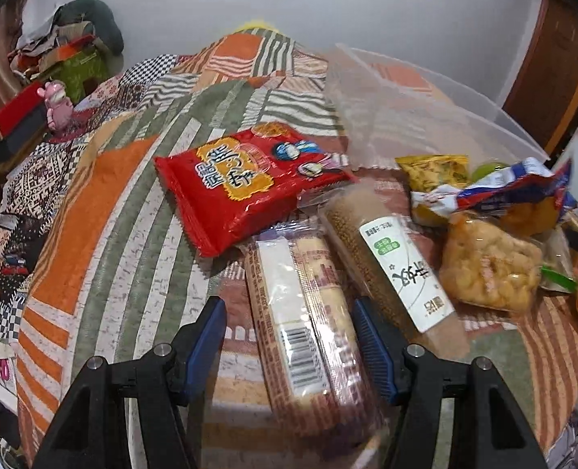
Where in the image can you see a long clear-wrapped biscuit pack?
(302,324)

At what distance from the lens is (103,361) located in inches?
2.34

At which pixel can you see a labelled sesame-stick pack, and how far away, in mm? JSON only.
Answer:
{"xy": [391, 268], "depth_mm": 104}

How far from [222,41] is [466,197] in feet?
2.52

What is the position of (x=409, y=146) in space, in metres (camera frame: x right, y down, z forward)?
(0.096, -0.071, 0.175)

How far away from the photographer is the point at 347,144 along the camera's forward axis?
214mm

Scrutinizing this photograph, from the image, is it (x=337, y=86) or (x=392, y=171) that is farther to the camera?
(x=337, y=86)

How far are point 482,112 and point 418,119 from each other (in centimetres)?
24.8

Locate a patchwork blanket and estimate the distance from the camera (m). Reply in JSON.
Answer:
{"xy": [128, 203], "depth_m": 0.139}

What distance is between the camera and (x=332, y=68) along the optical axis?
0.24 metres

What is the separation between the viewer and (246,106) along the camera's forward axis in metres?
0.23

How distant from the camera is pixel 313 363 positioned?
8.2 cm

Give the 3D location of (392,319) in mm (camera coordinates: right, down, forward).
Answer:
(45, 37, 98)

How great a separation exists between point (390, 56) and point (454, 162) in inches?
66.66

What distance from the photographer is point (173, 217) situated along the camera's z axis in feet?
0.50

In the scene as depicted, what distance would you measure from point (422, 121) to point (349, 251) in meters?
0.12

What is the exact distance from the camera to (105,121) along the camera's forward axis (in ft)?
1.74

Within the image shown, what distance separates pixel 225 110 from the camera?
0.23 m

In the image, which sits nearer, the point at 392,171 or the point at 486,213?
the point at 486,213

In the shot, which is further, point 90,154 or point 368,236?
point 90,154
